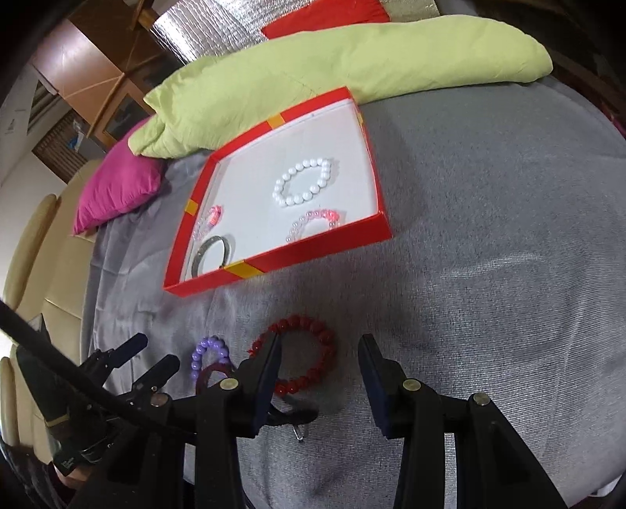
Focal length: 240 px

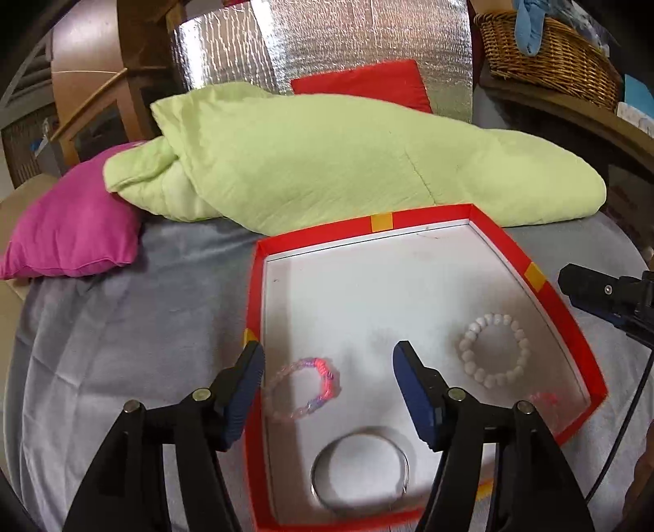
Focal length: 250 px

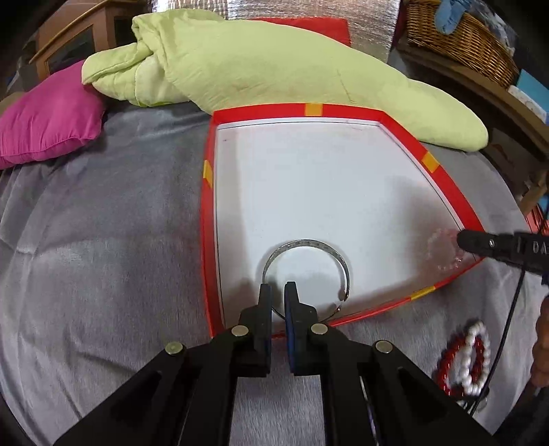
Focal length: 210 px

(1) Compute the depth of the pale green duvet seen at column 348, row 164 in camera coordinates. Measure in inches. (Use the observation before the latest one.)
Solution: Close to 10.0 in.
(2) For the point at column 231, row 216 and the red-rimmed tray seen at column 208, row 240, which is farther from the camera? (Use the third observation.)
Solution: The point at column 231, row 216 is the farther one.
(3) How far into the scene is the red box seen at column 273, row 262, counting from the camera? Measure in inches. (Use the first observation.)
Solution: Close to 7.8 in.
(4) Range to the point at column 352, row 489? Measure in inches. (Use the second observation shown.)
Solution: About 4.6 in.
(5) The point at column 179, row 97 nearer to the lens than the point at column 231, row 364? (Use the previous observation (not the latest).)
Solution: no
